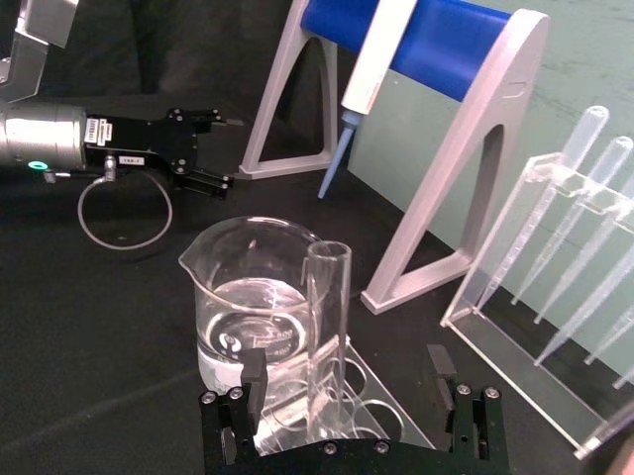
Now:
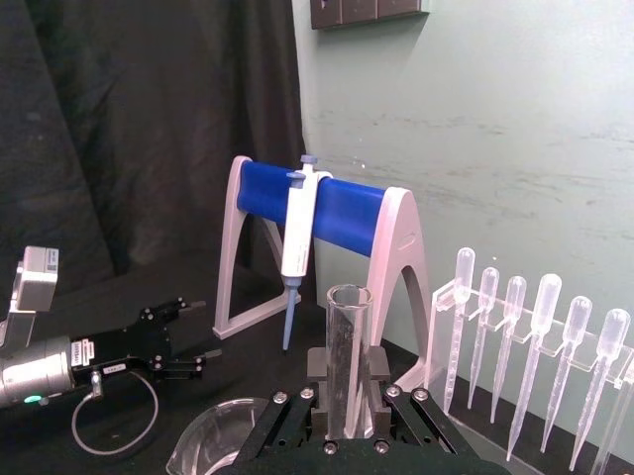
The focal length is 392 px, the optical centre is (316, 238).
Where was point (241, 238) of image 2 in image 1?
[282, 92]
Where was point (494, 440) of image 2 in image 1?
[519, 344]
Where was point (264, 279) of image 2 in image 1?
[299, 136]
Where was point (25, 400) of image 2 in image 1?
[29, 164]
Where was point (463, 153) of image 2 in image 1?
[574, 42]
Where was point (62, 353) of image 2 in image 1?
[76, 124]
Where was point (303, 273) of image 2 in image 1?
[367, 111]
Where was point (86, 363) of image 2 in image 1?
[101, 143]
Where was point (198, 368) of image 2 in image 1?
[224, 186]
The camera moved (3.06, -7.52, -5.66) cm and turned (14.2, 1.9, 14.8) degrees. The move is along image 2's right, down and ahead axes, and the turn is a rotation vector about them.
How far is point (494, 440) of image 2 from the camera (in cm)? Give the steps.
Match in image 1: (519, 344)
Lens distortion: small
Without the rotation = (519, 344) rotated by (-14.2, -1.9, -14.8) degrees = (554, 393)
Disparity in x = 554 − 494 = 60 px
Pixels from centre = 554 − 316 = 238 px
Depth = (focal length × move right − pixels from centre × move ahead) ÷ disparity = (392 × 3.06 − 238 × (-5.66)) ÷ 60 = (1199.52 − (-1347.08)) ÷ 60 = 2546.6 ÷ 60 = 42.4 cm
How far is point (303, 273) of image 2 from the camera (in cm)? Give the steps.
Match in image 1: (367, 111)
Lens distortion: small
Without the rotation = (367, 111) rotated by (-14.2, -1.9, -14.8) degrees = (332, 205)
Disparity in y = 205 − 273 = -68 px
Pixels from centre = 205 − 238 = -33 px
Depth = (focal length × move down − pixels from centre × move ahead) ÷ disparity = (392 × (-7.52) − (-33) × (-5.66)) ÷ (-68) = (-2947.84 − 186.78) ÷ (-68) = -3134.62 ÷ (-68) = 46.1 cm
